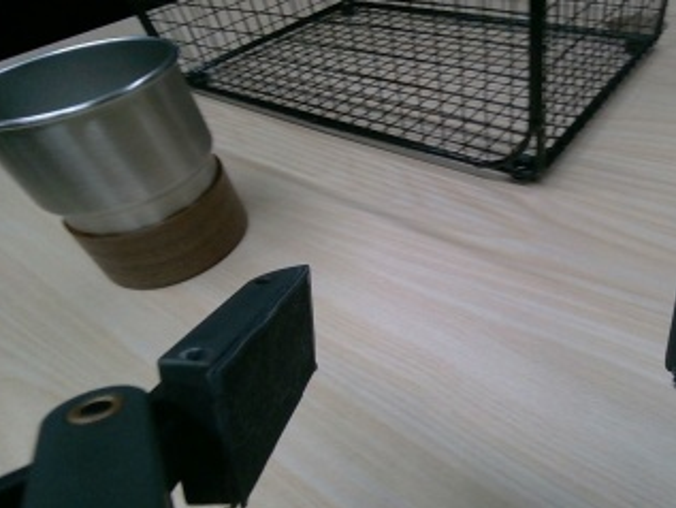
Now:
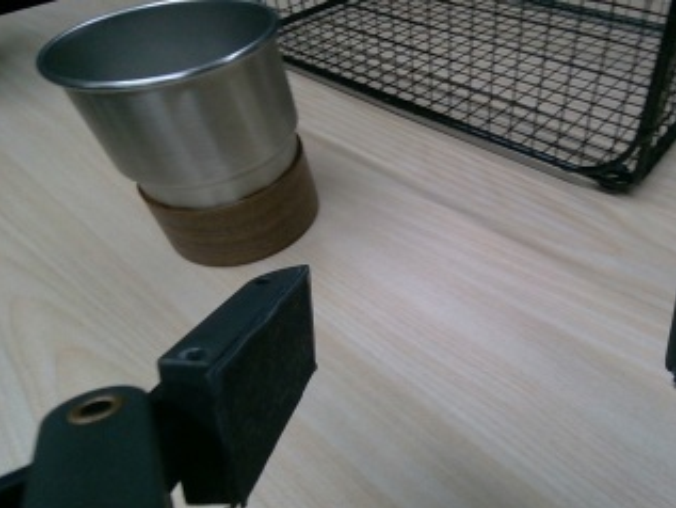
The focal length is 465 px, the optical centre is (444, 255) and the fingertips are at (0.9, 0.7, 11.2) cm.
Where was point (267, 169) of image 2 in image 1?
[186, 189]
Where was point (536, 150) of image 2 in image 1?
[450, 151]
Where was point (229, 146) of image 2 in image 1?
[143, 169]
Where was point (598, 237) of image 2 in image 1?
[507, 225]
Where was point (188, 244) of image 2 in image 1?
[117, 269]
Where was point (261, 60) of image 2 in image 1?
[162, 88]
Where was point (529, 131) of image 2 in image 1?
[442, 134]
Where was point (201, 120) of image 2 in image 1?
[110, 147]
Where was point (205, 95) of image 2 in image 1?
[110, 124]
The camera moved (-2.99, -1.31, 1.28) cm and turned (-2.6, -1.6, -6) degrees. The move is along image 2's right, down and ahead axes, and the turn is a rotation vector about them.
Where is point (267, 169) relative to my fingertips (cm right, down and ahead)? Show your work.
Match in image 1: (186, 189)
Lens distortion: small
Corrected for the turn = (186, 189) rotated by (2.6, 1.6, 6) degrees = (210, 143)
Parallax in x = 210 − 267 = -57 px
Pixels from centre = 210 − 444 = -234 px
Depth = (focal length × move right − pixels from centre × move ahead) / parallax = (465 × (-2.99) − (-234) × 1.28) / (-57) = (-1390.35 − (-299.52)) / (-57) = -1090.83 / (-57) = 19.1 cm
Right of the camera = (x − centre x) × depth / focal length = (267 − 444) × 19.1 / 465 = -7.3 cm
Down from the camera = (y − centre y) × depth / focal length = (169 − 255) × 19.1 / 465 = -3.5 cm
From the fingertips = (right, down, depth) − fingertips = (-7.3, -3.5, 19.1) − (0.9, 0.7, 11.2) = (-8.2, -4.2, 7.9) cm
Between the fingers? no
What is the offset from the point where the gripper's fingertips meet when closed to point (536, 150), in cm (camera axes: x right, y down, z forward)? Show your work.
Match in image 1: (450, 151)
Lens distortion: small
Corrected for the turn = (450, 151) rotated by (2.6, 1.6, 6) degrees = (475, 130)
Parallax in x = 475 − 536 = -61 px
Pixels from centre = 475 − 444 = 31 px
Depth = (focal length × move right − pixels from centre × move ahead) / parallax = (465 × (-2.99) − 31 × 1.28) / (-61) = (-1390.35 − 39.68) / (-61) = -1430.03 / (-61) = 23.4 cm
Right of the camera = (x − centre x) × depth / focal length = (536 − 444) × 23.4 / 465 = 4.6 cm
Down from the camera = (y − centre y) × depth / focal length = (150 − 255) × 23.4 / 465 = -5.3 cm
From the fingertips = (right, down, depth) − fingertips = (4.6, -5.3, 23.4) − (0.9, 0.7, 11.2) = (3.7, -6.0, 12.2) cm
Between the fingers? no
